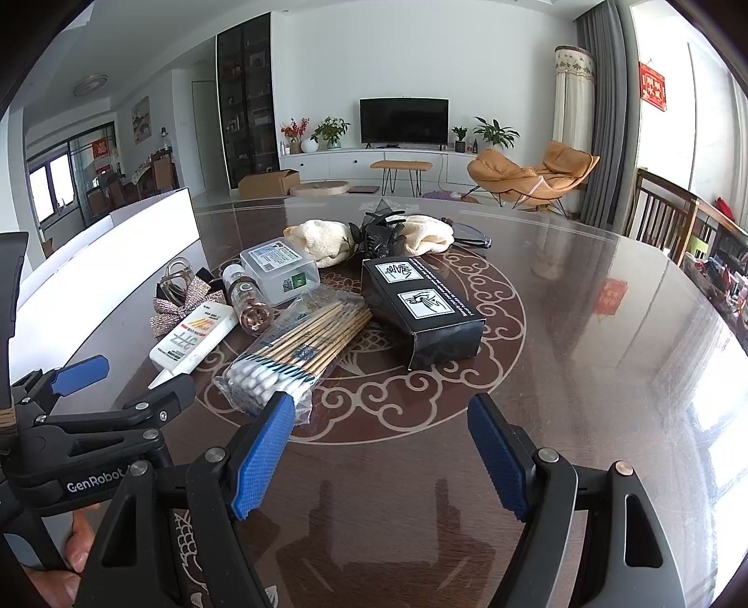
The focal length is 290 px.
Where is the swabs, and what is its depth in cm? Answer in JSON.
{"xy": [299, 346], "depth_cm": 19.0}
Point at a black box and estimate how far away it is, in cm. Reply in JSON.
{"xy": [420, 304], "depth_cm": 19.3}
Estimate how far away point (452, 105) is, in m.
2.135
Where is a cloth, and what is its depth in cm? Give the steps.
Pixel: (327, 243)
Edge pixels: (300, 249), (351, 233)
Size in the image = √((351 − 300)² + (249 − 233)²) = 53 px
Real size ≈ 5.8 cm
Distance from the camera = focal length × real size ÷ size in the image = 290 × 5.8 ÷ 53 = 31.7 cm
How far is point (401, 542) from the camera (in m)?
0.109
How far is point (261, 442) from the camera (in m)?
0.082
